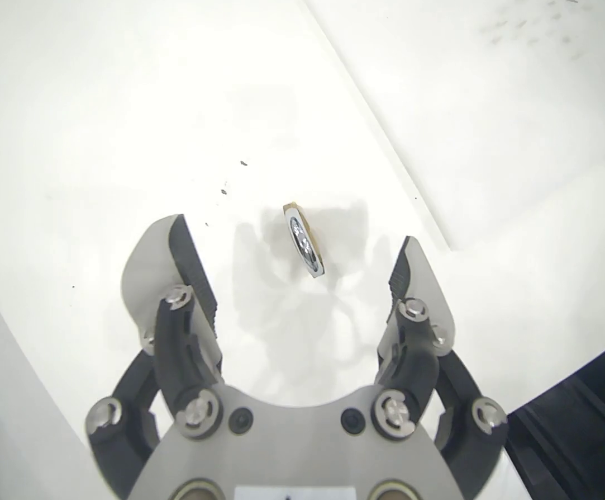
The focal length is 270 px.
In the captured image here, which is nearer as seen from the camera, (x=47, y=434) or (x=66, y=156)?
(x=66, y=156)

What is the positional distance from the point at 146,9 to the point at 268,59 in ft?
0.317

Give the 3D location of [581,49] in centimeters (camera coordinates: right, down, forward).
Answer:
(19.7, -14.0, 15.9)

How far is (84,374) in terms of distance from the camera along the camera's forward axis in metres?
0.206

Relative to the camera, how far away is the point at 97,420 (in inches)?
2.66

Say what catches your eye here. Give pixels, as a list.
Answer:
- padlock [304,245]

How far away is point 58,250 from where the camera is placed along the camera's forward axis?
193mm

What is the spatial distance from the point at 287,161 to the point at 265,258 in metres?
0.068

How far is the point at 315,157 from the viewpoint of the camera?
0.178 m

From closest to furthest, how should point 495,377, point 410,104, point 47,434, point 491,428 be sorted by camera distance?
point 491,428 < point 410,104 < point 495,377 < point 47,434

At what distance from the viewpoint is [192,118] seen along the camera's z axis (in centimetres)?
17.8

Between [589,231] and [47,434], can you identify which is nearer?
[589,231]

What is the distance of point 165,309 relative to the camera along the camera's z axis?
0.265 feet

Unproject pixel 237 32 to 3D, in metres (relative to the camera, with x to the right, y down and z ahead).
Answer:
(-0.045, -0.147, 0.169)

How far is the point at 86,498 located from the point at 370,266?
0.321 metres

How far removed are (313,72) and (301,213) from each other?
95mm

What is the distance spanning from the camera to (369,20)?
16.4 cm

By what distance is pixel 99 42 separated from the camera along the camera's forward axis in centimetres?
17.3
